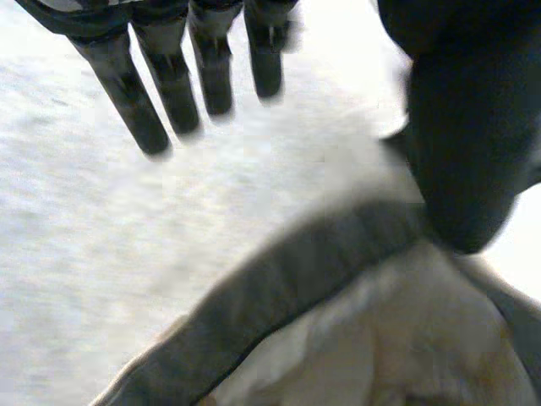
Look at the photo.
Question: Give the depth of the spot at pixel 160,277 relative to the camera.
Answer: Maybe 69.4 cm.

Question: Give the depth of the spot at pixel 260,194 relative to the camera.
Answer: Maybe 97.0 cm.

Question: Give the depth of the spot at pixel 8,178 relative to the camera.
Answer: Maybe 58.0 cm.

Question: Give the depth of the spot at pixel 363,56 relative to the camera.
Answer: Maybe 155.3 cm.

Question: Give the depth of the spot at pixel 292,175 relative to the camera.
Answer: Maybe 109.8 cm.

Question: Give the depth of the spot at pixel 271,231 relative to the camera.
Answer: Maybe 94.5 cm.

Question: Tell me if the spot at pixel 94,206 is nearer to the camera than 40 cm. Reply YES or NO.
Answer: NO

